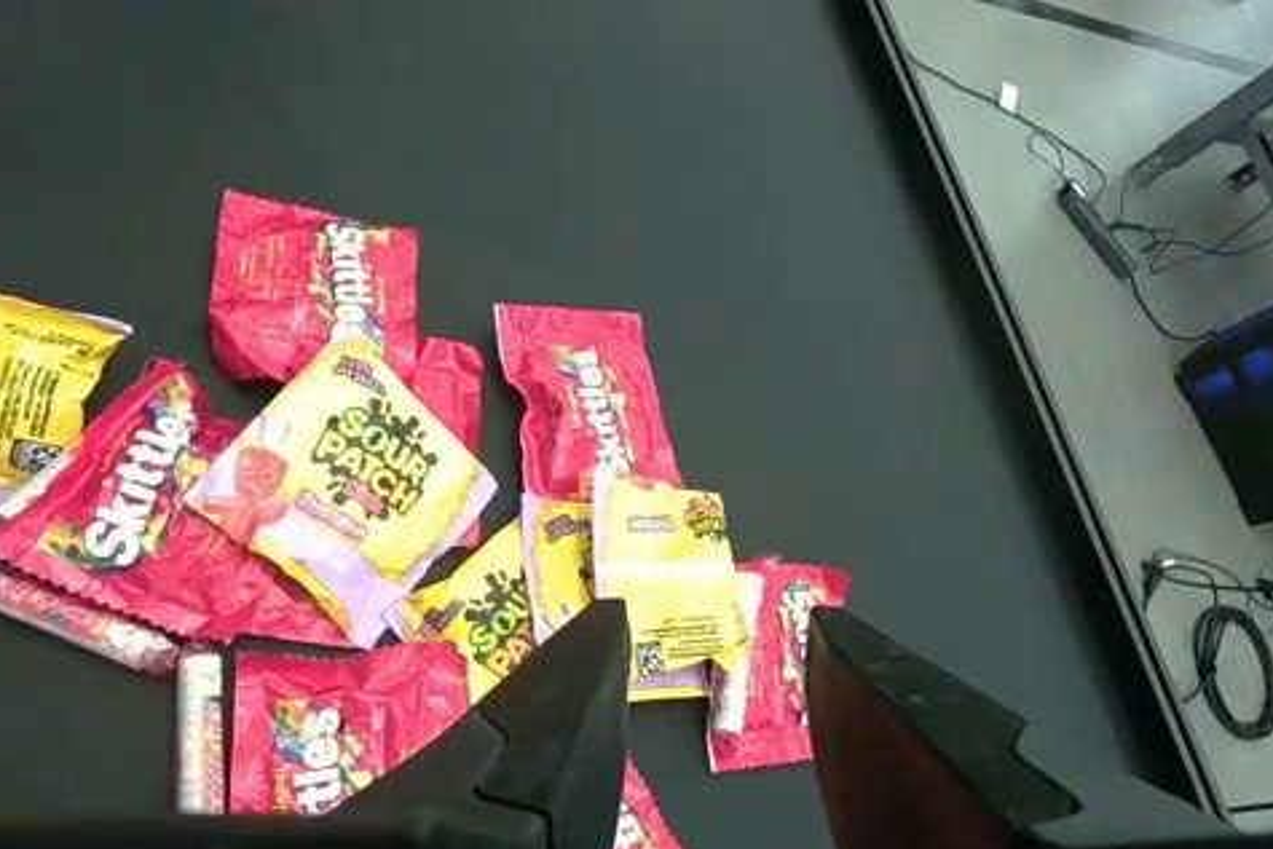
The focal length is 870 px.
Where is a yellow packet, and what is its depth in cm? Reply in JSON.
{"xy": [344, 486], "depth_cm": 28.4}
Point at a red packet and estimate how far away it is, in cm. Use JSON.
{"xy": [574, 362], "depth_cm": 36.0}
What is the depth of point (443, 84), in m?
0.39
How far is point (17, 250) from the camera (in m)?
0.28
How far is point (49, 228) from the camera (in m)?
0.29
